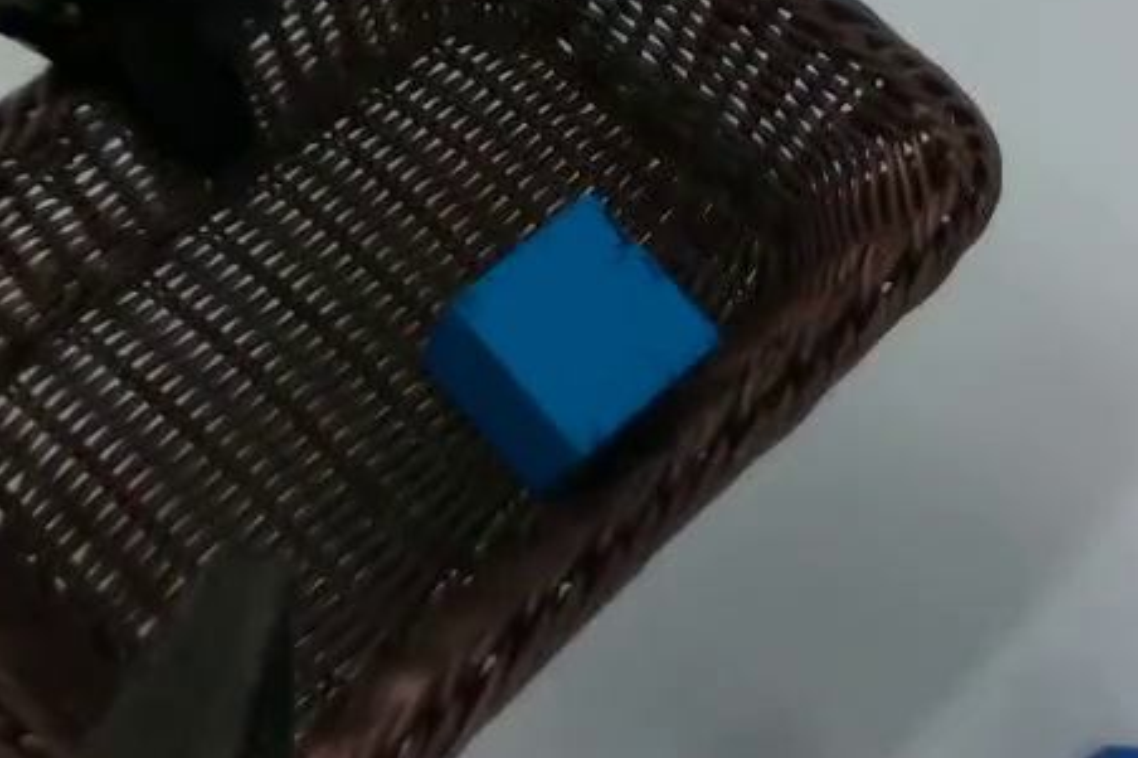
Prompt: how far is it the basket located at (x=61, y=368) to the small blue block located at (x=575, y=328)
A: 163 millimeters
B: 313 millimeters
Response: A

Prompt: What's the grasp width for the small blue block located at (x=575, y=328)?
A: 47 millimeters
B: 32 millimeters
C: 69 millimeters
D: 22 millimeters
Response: C

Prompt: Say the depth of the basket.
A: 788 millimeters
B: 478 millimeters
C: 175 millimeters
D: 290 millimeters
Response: B

